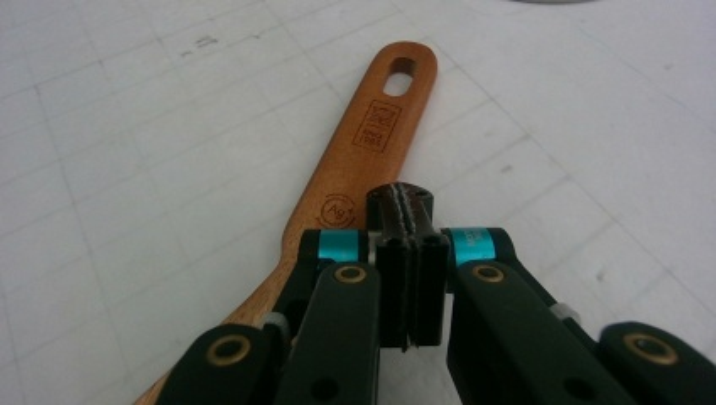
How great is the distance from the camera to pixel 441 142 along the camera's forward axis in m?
0.128

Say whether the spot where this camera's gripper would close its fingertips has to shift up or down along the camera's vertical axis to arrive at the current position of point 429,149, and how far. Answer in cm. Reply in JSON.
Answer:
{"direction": "up", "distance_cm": 2.5}

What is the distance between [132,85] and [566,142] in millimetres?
162

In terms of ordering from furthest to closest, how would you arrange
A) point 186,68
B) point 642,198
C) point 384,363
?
1. point 186,68
2. point 642,198
3. point 384,363

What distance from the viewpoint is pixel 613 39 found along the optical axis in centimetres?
15.2

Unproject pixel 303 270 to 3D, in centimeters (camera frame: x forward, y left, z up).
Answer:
(7.8, 1.2, -1.5)

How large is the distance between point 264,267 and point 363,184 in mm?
39

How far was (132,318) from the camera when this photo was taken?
0.102 meters

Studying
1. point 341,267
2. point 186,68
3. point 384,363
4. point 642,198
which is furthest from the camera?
point 186,68

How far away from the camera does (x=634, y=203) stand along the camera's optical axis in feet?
0.389

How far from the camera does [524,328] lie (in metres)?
0.056

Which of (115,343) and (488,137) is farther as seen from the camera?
(488,137)

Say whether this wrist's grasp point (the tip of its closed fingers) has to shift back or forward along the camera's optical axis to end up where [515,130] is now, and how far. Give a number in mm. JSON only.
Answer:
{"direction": "forward", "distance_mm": 18}

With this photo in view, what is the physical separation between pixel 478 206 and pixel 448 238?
43 mm

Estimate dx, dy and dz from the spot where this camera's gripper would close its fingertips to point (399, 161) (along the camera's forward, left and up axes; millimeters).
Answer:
(9, -5, 20)

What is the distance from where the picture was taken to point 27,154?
0.126 meters

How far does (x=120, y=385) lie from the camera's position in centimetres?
9.5

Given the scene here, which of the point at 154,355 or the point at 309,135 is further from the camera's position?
the point at 309,135

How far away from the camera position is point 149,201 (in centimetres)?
11.8

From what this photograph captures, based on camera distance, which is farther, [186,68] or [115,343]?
[186,68]

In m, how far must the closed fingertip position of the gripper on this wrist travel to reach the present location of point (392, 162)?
0.021

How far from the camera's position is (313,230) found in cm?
8.4

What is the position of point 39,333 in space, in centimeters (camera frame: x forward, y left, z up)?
(10.0, 8.7, -3.6)

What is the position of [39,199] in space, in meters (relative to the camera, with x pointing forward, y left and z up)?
(0.118, 0.103, 0.001)

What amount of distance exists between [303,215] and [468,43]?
101 millimetres

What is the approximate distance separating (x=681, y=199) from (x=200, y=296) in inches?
6.07

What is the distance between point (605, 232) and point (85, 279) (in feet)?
0.519
